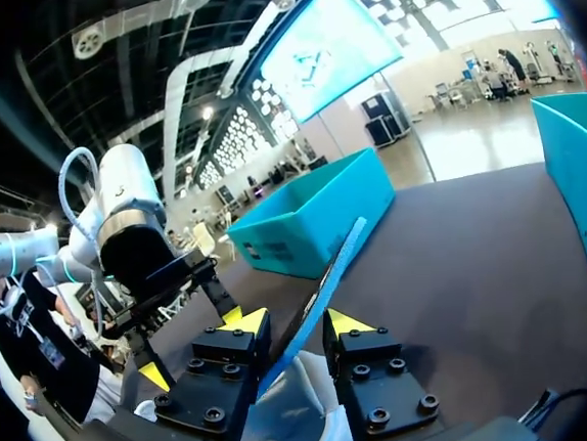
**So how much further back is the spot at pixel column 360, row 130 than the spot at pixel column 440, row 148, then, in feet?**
6.9 ft

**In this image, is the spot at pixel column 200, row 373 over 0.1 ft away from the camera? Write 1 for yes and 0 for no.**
1

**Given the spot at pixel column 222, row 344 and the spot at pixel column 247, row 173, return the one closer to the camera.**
The spot at pixel column 222, row 344

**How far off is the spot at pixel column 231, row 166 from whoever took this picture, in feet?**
22.4 ft

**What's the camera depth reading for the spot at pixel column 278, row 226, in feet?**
1.2 ft

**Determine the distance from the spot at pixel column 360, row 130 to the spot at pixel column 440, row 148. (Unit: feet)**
8.1 ft

